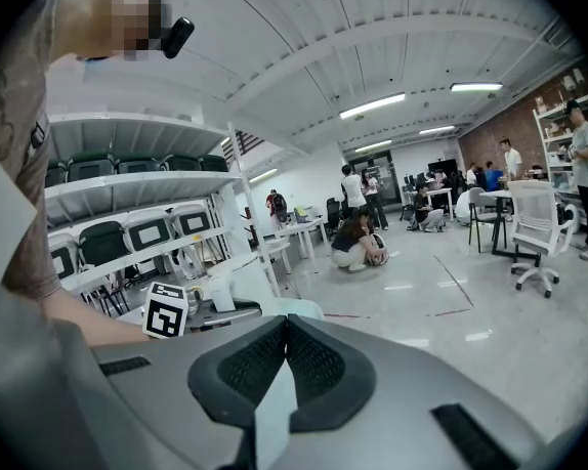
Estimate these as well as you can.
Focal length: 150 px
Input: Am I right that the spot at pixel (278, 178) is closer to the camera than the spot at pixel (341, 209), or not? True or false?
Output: false
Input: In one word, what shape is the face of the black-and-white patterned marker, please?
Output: Square
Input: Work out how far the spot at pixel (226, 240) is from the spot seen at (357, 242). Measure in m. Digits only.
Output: 1.67
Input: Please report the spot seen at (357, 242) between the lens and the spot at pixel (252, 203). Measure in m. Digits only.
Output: 1.39
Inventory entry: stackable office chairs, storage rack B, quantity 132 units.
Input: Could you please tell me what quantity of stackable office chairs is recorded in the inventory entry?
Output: The recorded quantity is 132 units.
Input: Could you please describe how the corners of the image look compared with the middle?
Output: Darker, with black vignetting
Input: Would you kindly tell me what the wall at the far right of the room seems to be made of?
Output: Brown brick
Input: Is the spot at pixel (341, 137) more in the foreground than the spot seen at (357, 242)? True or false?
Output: false
